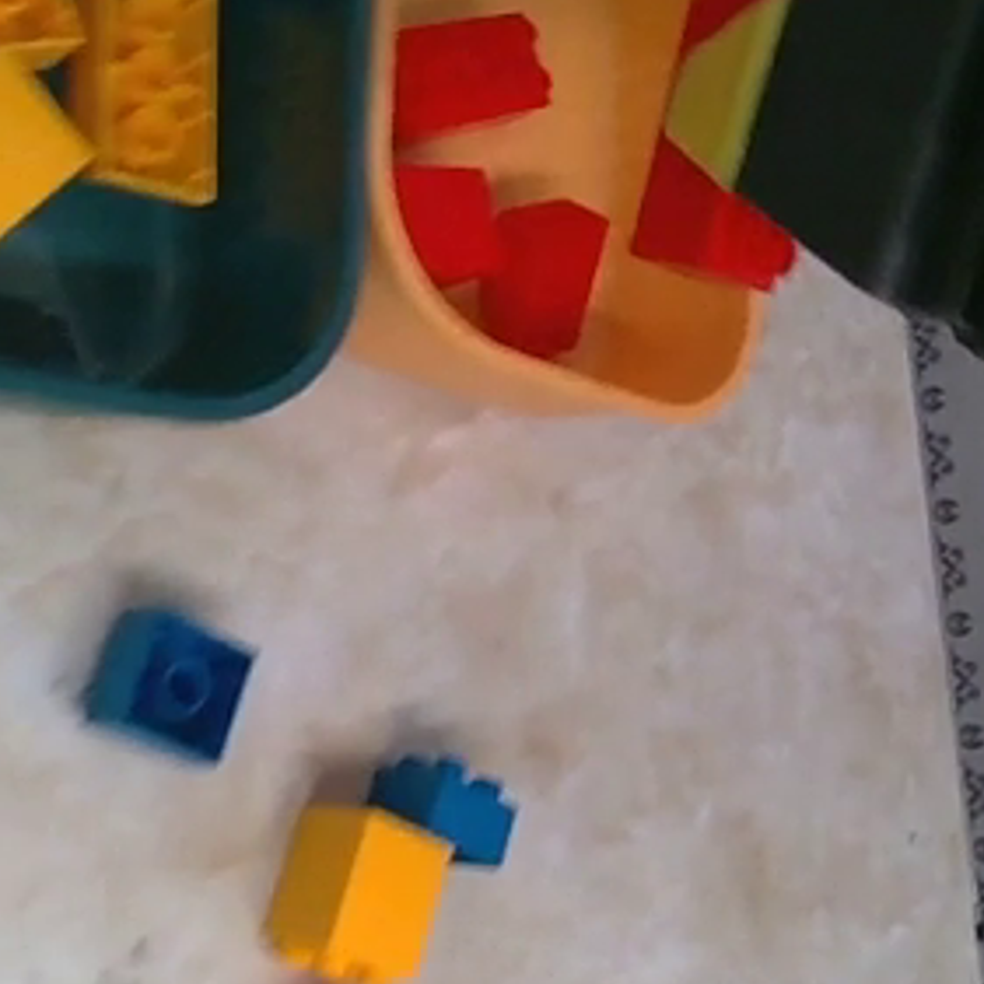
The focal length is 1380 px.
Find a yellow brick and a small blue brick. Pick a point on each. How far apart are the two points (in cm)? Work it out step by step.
Yellow brick: at (362, 887), depth ≈ 36.4 cm
Small blue brick: at (166, 688), depth ≈ 34.3 cm
Difference across the image ≈ 7.2 cm
Depth difference = 36.4 − 34.3 = 2.1 cm
Straight-line distance = √(difference across the image² + depth difference²) = √(7.2² + 2.1²) = 7.5 cm
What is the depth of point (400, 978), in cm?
41.0
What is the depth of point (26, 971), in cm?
33.3
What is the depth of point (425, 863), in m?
0.379
